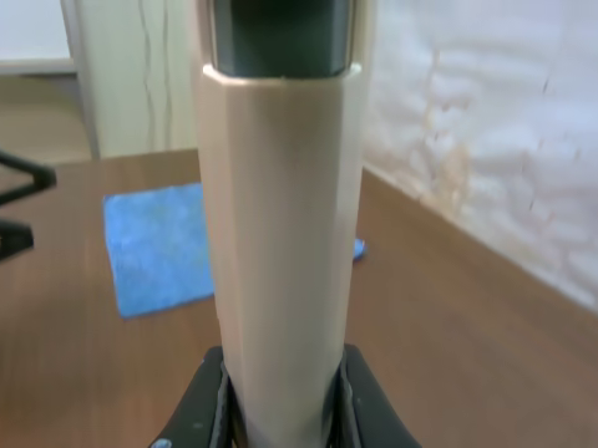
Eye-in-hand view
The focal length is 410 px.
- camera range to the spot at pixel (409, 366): 38.9 cm
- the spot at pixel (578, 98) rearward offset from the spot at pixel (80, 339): 7.5 cm
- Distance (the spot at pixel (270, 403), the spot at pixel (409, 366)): 34.9 cm
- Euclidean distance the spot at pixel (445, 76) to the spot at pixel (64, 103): 122.4 cm
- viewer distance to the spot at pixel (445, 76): 62.2 cm
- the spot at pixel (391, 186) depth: 76.4 cm
